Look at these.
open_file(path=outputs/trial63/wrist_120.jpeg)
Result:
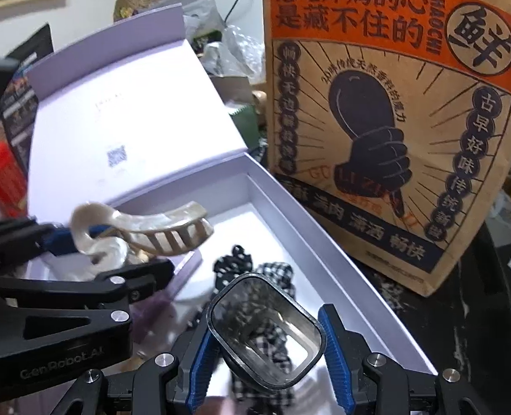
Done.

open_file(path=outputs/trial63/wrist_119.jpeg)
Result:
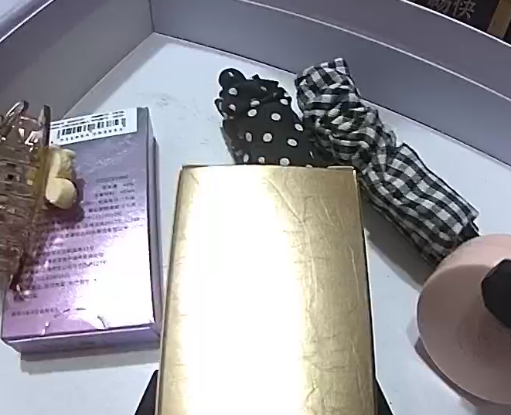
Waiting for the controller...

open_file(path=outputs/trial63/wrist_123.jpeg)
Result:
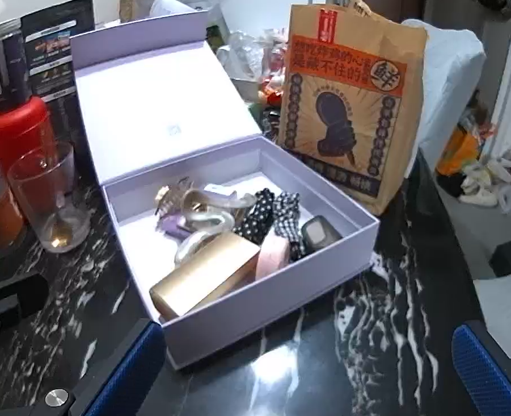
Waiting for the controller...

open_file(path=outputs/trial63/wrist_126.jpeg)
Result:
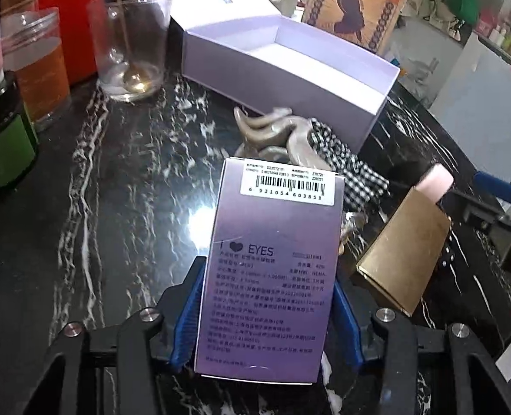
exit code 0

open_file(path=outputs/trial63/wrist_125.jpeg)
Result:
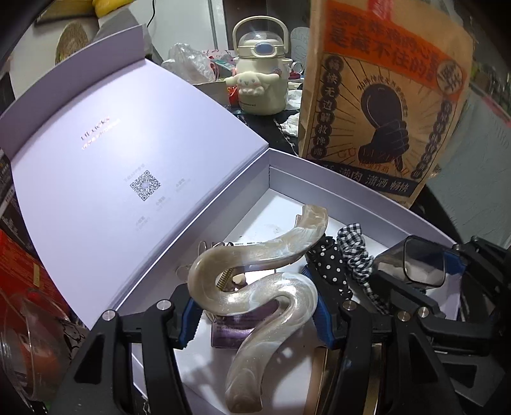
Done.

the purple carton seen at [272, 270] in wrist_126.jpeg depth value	9.7 cm
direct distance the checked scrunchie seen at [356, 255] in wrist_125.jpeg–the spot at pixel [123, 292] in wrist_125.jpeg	17.4 cm
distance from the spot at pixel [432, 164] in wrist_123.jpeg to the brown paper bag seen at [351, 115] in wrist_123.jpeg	38.7 cm
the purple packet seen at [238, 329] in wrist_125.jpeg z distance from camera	12.7 cm
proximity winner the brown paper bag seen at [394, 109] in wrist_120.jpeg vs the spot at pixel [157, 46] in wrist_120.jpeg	The brown paper bag seen at [394, 109] in wrist_120.jpeg
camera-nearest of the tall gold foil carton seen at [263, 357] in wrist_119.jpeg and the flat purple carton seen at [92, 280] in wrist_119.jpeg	The tall gold foil carton
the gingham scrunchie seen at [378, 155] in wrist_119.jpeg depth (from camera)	15.1 cm
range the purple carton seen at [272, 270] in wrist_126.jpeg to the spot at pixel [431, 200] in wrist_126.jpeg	16.9 cm
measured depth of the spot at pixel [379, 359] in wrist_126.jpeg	6.2 cm
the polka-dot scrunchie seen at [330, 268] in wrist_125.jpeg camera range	14.1 cm
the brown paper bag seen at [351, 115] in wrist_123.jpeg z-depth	37.4 cm
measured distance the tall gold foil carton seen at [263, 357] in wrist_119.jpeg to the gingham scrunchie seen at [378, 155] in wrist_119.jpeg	8.5 cm
